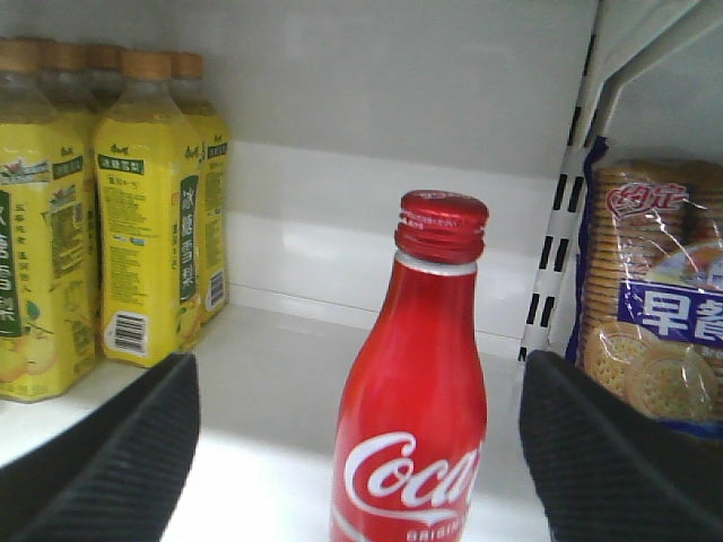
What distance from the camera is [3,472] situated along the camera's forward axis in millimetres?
73

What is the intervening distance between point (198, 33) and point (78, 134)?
14.9 centimetres

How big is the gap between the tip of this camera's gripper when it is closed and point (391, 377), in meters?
0.059

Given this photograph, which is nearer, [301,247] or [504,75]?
[504,75]

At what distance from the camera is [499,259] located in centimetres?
45.2

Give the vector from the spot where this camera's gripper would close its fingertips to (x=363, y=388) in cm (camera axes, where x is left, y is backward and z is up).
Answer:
(0.0, -6.4, -1.4)

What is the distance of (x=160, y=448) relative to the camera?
97 millimetres

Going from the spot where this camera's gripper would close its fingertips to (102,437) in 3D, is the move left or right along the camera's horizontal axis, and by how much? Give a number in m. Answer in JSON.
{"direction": "left", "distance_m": 0.038}

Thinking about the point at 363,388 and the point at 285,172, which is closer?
the point at 363,388

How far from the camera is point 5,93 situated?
31.1 cm

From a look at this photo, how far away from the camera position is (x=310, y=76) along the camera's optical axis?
1.432 feet

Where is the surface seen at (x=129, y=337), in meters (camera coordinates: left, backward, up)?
(0.163, -0.393, -0.057)

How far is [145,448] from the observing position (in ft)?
0.297

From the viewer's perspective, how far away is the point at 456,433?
0.582 feet

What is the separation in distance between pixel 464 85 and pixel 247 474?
30.2 cm

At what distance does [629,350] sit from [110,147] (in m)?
0.349

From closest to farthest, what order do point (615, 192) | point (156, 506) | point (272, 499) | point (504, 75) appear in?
point (156, 506), point (272, 499), point (615, 192), point (504, 75)

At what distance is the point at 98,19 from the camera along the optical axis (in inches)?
18.04

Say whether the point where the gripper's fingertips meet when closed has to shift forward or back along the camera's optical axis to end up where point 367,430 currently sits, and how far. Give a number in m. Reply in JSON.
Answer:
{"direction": "forward", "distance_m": 0.060}

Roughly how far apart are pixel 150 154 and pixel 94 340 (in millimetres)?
149

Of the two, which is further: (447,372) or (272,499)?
(272,499)

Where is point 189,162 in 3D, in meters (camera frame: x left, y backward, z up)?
(0.117, -0.381, 0.064)

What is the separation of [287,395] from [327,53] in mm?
257

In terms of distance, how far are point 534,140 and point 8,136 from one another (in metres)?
0.340

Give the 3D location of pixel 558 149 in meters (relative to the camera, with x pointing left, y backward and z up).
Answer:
(-0.146, -0.415, 0.079)

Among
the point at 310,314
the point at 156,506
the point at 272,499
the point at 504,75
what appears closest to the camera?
the point at 156,506

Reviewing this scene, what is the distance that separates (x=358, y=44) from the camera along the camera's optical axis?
421mm
